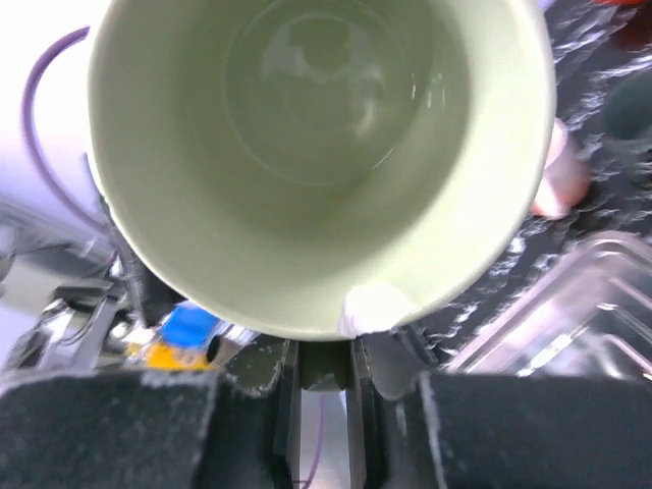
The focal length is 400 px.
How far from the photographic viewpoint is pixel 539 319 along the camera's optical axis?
17.16 inches

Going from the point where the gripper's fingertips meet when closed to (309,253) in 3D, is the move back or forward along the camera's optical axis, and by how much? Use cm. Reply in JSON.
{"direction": "back", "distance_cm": 2.6}

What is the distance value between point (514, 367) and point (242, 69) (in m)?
0.421

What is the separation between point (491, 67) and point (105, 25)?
0.256ft

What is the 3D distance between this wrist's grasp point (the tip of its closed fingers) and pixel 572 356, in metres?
0.356

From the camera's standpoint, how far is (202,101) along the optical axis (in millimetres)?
121

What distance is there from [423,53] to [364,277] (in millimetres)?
71

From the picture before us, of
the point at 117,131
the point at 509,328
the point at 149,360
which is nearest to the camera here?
the point at 117,131

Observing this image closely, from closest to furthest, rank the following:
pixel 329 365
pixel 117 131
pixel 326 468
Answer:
pixel 117 131 < pixel 329 365 < pixel 326 468

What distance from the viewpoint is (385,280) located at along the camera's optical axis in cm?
10.8

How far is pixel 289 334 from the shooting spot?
0.096 m

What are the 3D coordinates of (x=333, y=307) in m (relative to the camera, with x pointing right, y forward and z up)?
(0.001, 0.107, -0.016)

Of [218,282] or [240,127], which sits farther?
[240,127]

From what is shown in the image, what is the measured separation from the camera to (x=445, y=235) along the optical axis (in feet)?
0.335

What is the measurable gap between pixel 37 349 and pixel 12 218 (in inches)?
9.64

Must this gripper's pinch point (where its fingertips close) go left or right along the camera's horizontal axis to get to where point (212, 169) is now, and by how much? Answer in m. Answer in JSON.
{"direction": "left", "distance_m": 0.035}

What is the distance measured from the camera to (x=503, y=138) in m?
0.090

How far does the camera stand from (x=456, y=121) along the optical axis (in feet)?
0.366

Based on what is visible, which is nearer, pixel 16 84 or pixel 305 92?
pixel 305 92

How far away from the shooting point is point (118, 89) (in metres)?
0.079

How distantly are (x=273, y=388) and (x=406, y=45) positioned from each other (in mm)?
114

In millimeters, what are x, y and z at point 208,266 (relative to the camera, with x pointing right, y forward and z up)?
(-30, 99, -4)

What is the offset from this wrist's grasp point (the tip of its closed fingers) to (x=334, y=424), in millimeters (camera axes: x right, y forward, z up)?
(9, 437, -239)

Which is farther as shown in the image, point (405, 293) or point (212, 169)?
point (212, 169)

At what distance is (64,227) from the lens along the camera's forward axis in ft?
2.316

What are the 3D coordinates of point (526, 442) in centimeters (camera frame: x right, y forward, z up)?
(1.5, 3.0, -1.5)

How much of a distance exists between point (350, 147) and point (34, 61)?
2.126ft
